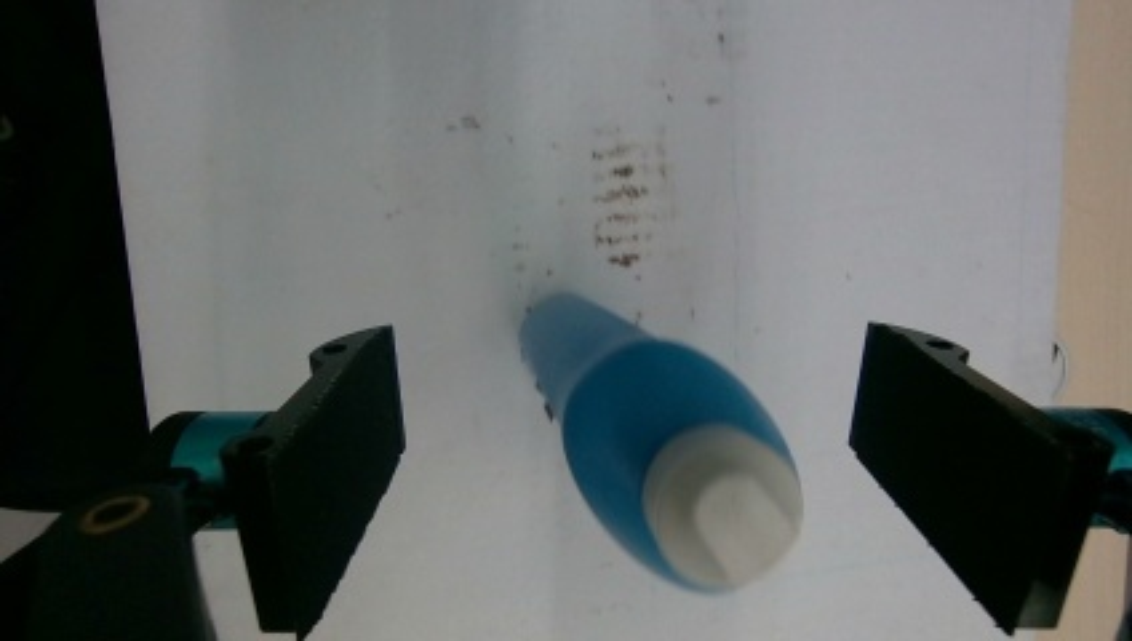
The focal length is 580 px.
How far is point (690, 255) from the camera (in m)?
0.308
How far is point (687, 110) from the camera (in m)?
0.300
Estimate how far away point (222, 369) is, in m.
0.281
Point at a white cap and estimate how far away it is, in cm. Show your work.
Position in the image: (722, 484)
Endpoints: (668, 557), (773, 451)
Span in the image = √((773 − 668)² + (557 − 451)²) = 149 px
Real span ≈ 3.0 cm
Distance from the camera = focal length × real span ÷ span in the image = 580 × 3.0 ÷ 149 = 11.7 cm
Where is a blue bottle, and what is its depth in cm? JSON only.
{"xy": [676, 455], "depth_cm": 12.4}
